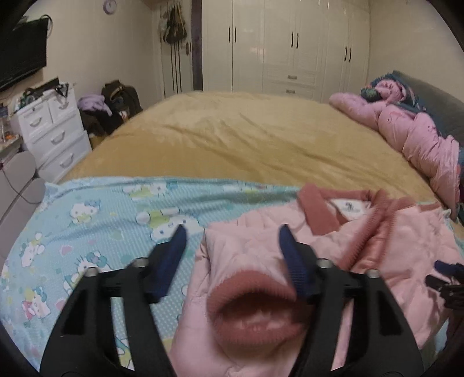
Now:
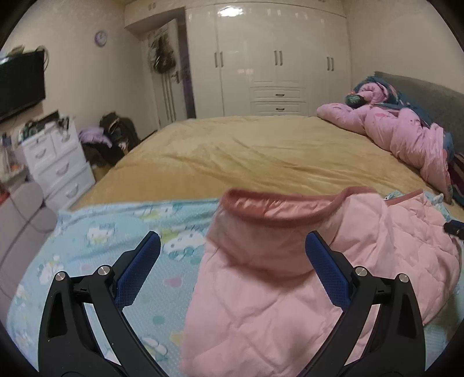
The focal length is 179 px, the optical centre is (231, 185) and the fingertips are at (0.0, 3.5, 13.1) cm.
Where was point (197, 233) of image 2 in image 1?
[192, 220]
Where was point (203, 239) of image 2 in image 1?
[198, 227]
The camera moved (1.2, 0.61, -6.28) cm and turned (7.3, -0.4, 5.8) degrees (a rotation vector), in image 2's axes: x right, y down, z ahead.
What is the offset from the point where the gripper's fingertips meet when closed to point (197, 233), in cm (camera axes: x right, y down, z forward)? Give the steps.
Same point in image 1: (192, 220)
Lens distortion: too large to triangulate
Depth ≈ 37.6 cm
Right of the camera ≈ -7.4 cm
Down from the camera ≈ 10.6 cm
From the fingertips = (right, down, depth) - fingertips = (-7.4, 10.6, 37.6) - (0.0, 3.5, 13.1) = (-7.4, 7.1, 24.5) cm
Would the fingertips close on that exact spot? no
